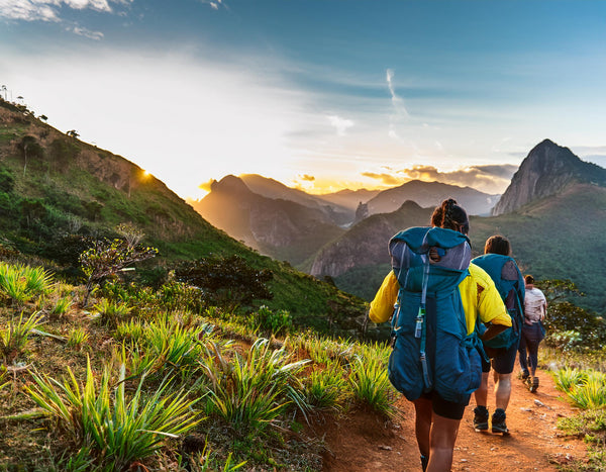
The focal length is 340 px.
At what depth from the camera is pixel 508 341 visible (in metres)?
3.69

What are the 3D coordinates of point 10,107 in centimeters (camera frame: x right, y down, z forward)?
(-4625, -2029, 5447)

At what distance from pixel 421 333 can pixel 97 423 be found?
2.11 meters

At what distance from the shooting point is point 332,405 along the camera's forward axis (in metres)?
3.89

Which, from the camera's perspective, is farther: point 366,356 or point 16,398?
point 366,356

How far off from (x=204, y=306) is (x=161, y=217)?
49882mm

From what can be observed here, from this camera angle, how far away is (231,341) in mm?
4594

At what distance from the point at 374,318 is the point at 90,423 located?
2049 mm

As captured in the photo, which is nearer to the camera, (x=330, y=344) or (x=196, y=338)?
(x=196, y=338)

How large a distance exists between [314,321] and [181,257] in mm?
19410

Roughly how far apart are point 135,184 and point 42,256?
40397 millimetres

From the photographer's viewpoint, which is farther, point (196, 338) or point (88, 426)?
point (196, 338)

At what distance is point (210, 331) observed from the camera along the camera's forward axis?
5012 mm

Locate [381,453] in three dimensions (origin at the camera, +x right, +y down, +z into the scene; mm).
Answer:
(822, 2281, 3617)

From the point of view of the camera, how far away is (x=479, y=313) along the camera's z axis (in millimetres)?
2537

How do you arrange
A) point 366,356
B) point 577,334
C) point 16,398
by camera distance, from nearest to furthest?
point 16,398
point 366,356
point 577,334

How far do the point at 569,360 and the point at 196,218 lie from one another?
59605 mm

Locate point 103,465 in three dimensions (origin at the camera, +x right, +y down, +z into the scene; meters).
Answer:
(-1.18, 1.36, 2.04)

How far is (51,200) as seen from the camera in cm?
4053

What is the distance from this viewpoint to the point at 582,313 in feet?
65.4

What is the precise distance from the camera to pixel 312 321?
35625mm

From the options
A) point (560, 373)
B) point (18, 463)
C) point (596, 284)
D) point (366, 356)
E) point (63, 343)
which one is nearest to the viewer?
point (18, 463)

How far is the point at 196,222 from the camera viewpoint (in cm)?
6056
